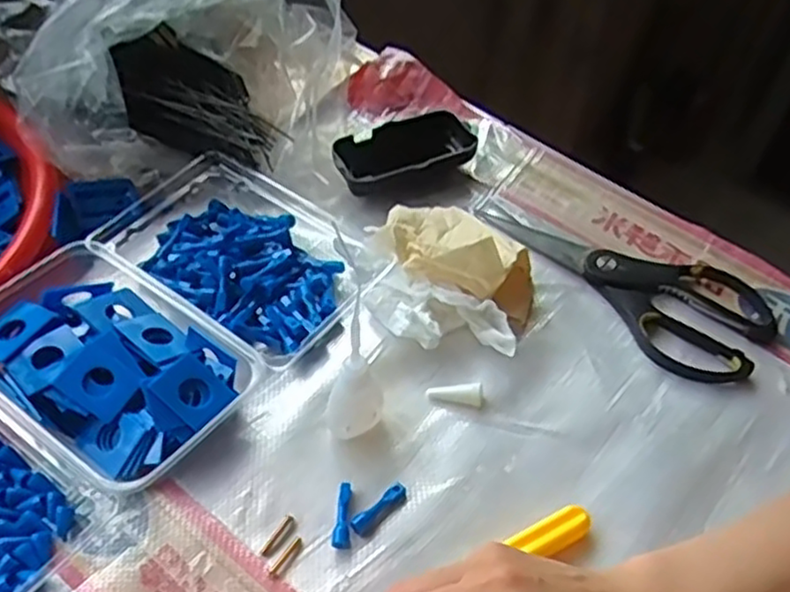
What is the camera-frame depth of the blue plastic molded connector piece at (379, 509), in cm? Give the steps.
Opposite edges: (354, 532), (406, 490)
True size parallel to the image plane ~ 3.8 cm
Apparent size = sqrt((406 - 354)**2 + (532 - 490)**2) = 67 px
Focal length ~ 710 px
Distance from the camera = focal length * true size / apparent size = 710 * 3.8 / 67 = 40.3 cm
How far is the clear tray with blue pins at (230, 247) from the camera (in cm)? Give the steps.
Opposite edges: (151, 188), (337, 319)
True size parallel to the image plane ~ 15.3 cm
Apparent size = sqrt((337 - 151)**2 + (319 - 188)**2) = 228 px
Distance from the camera = focal length * true size / apparent size = 710 * 15.3 / 228 = 47.6 cm
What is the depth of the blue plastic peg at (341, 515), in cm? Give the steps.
Opposite edges: (343, 482), (340, 549)
True size parallel to the image plane ~ 3.8 cm
Apparent size = sqrt((343 - 340)**2 + (549 - 482)**2) = 67 px
Distance from the camera = focal length * true size / apparent size = 710 * 3.8 / 67 = 40.3 cm
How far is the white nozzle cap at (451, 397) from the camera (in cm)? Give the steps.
Opposite edges: (426, 396), (482, 389)
True size parallel to the image plane ~ 3.6 cm
Apparent size = sqrt((482 - 426)**2 + (396 - 389)**2) = 56 px
Distance from the camera = focal length * true size / apparent size = 710 * 3.6 / 56 = 45.6 cm
